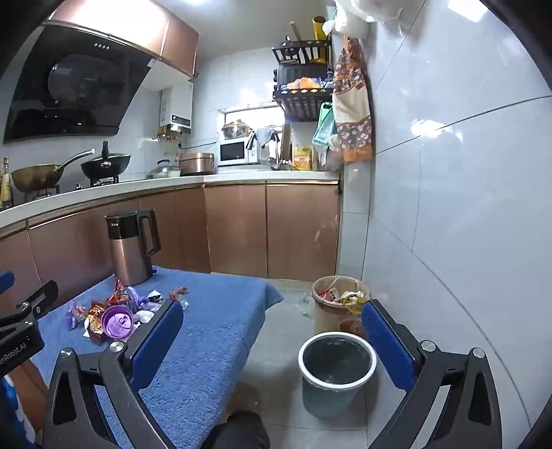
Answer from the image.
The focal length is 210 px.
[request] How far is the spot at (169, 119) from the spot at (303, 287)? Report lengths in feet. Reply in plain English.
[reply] Best guess: 5.7 feet.
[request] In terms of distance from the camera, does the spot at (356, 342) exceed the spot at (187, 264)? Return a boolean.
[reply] False
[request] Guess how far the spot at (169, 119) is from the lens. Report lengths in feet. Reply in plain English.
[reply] Close to 4.7 feet.
